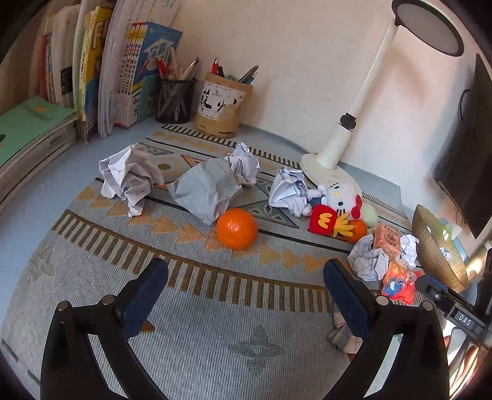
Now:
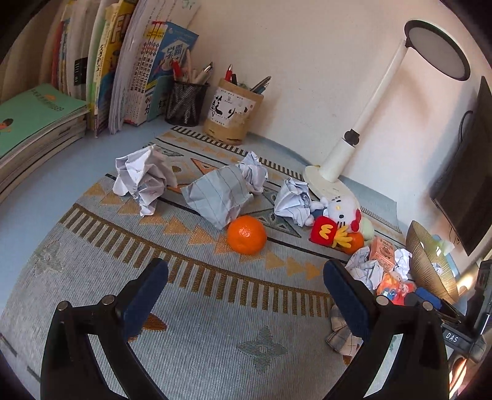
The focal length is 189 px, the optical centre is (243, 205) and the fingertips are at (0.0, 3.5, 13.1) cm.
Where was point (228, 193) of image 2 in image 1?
[214, 186]
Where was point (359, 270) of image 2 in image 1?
[363, 260]
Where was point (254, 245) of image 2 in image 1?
[244, 239]
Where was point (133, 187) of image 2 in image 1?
[119, 188]
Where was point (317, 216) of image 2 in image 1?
[315, 204]
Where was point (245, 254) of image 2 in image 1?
[237, 248]
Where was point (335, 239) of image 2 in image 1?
[335, 228]
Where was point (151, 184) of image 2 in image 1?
[135, 183]
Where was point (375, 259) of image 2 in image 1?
[380, 247]
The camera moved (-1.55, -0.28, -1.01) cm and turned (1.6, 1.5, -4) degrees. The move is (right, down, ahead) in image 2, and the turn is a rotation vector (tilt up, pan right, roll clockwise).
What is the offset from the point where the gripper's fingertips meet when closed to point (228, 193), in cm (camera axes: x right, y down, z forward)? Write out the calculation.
Same point in image 1: (214, 186)
Lens distortion: small
Without the rotation = (214, 186) rotated by (-1.6, -1.5, 4) degrees = (210, 189)
Parallax in x = 210 - 228 = -18 px
Pixels from centre = 210 - 243 = -33 px
Depth = (focal length * move right - pixels from centre * move ahead) / parallax = (189 * (-1.55) - (-33) * (-1.01)) / (-18) = (-292.95 - 33.33) / (-18) = -326.28 / (-18) = 18.1 cm
Right of the camera = (x - centre x) * depth / focal length = (228 - 243) * 18.1 / 189 = -1.4 cm
Down from the camera = (y - centre y) * depth / focal length = (193 - 205) * 18.1 / 189 = -1.1 cm
From the fingertips = (right, down, depth) - fingertips = (-1.4, -1.1, 18.1) - (0.0, 3.5, 13.1) = (-1.4, -4.6, 5.0) cm
Would the fingertips close on that exact spot? no
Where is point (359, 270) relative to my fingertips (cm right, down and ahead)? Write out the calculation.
Same point in image 1: (363, 260)
Lens distortion: too large to triangulate
Depth ≈ 20.2 cm
Right of the camera ≈ 15.0 cm
Down from the camera ≈ 8.5 cm
From the fingertips = (right, down, depth) - fingertips = (15.0, 8.5, 20.2) - (0.0, 3.5, 13.1) = (15.0, 5.0, 7.1) cm
Would the fingertips close on that exact spot? no
